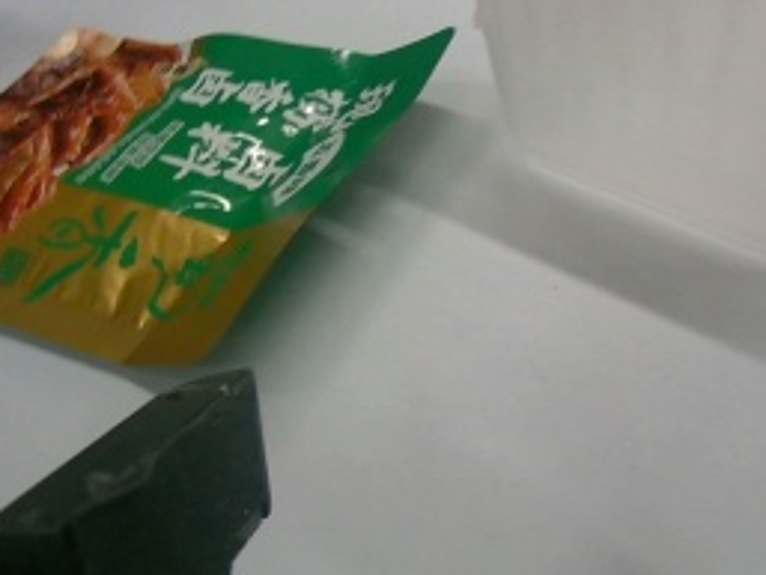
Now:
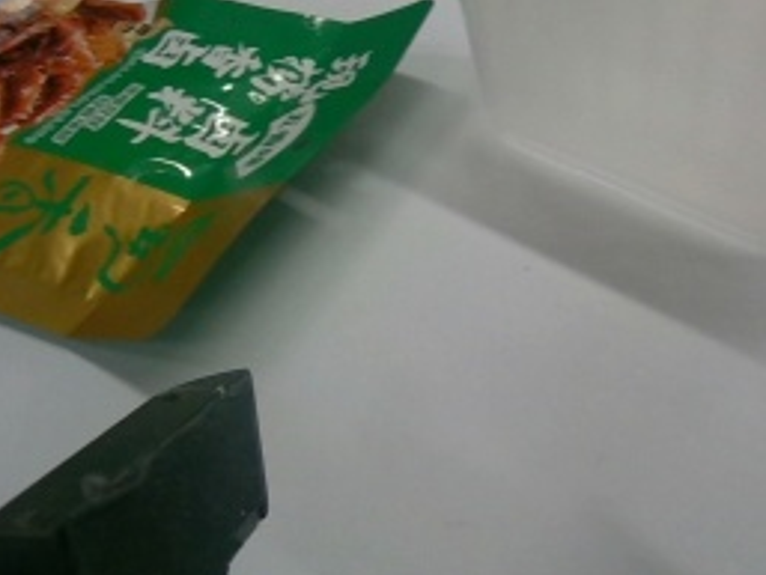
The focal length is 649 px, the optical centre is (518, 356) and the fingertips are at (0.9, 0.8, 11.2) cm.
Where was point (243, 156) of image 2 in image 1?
[279, 186]
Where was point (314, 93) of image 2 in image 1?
[343, 123]
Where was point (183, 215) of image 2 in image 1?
[224, 245]
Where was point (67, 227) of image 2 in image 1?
[117, 261]
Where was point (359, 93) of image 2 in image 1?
[384, 120]
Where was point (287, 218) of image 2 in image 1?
[322, 247]
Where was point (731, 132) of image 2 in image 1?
[752, 151]
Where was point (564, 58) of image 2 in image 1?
[588, 85]
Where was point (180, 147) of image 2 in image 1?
[219, 180]
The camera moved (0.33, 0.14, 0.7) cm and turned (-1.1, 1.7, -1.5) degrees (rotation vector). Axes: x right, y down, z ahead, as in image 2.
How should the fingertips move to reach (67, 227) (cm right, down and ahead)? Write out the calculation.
Same point in image 1: (117, 261)
Lens distortion: small
With the camera's turn undone = (117, 261) rotated by (1.1, -1.7, 1.5) degrees = (91, 235)
Shift in x = 91 - 67 = 24 px
Pixels from centre = 91 - 518 = -427 px
Depth = (focal length * move right - pixels from centre * move ahead) / shift = (649 * 0.33 - (-427) * 0.7) / 24 = (214.17 - (-298.9)) / 24 = 513.07 / 24 = 21.4 cm
Right of the camera ~ -15.1 cm
Down from the camera ~ -4.3 cm
From the fingertips = (right, down, depth) - fingertips = (-15.1, -4.3, 21.4) - (0.9, 0.8, 11.2) = (-16.0, -5.1, 10.2) cm
Between the fingers? no
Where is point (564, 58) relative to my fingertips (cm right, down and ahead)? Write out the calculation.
Same point in image 1: (588, 85)
Lens distortion: small
With the camera's turn undone = (588, 85) rotated by (1.1, -1.7, 1.5) degrees = (576, 73)
Shift in y = 73 - 58 = 15 px
Pixels from centre = 73 - 356 = -283 px
Depth = (focal length * move down - pixels from centre * move ahead) / shift = (649 * 0.14 - (-283) * 0.7) / 15 = (90.86 - (-198.1)) / 15 = 288.96 / 15 = 19.3 cm
Right of the camera = (x - centre x) * depth / focal length = (564 - 518) * 19.3 / 649 = 1.4 cm
Down from the camera = (y - centre y) * depth / focal length = (58 - 356) * 19.3 / 649 = -8.9 cm
From the fingertips = (right, down, depth) - fingertips = (1.4, -8.9, 19.3) - (0.9, 0.8, 11.2) = (0.5, -9.7, 8.1) cm
Between the fingers? no
